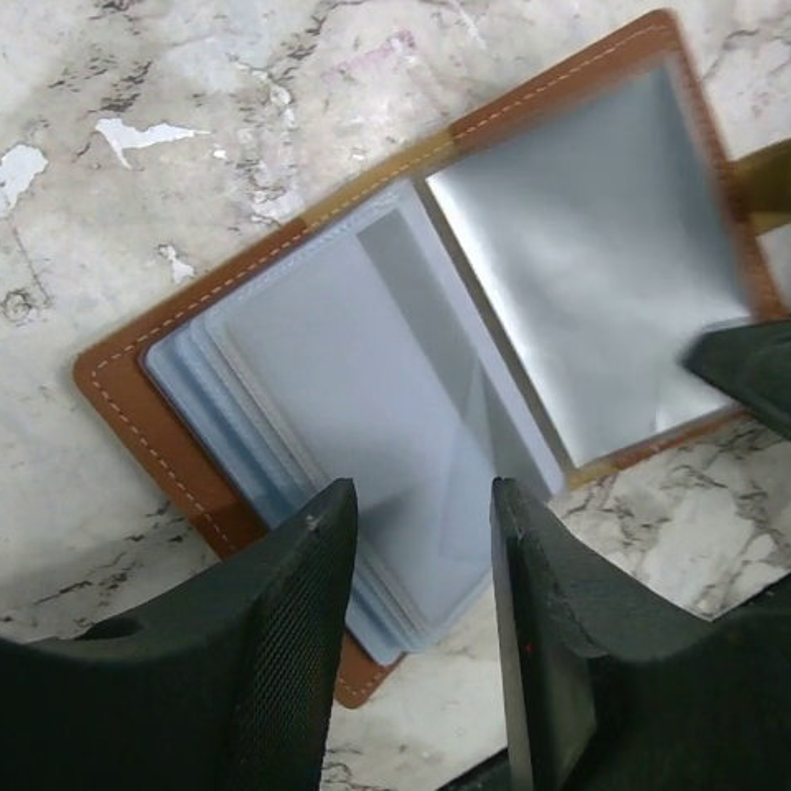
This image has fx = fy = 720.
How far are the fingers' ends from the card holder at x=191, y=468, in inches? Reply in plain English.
Roughly 1.9in.
